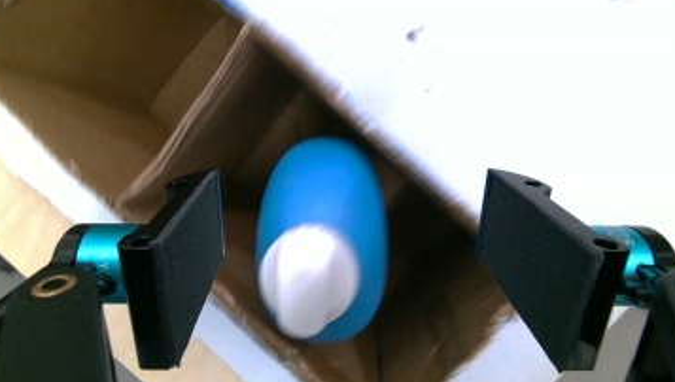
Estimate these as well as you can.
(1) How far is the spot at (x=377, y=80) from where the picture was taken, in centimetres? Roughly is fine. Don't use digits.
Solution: Thirty-two centimetres.
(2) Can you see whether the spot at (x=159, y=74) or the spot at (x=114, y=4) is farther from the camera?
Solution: The spot at (x=159, y=74).
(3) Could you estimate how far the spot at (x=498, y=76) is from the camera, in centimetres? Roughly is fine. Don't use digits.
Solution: Thirty-two centimetres.
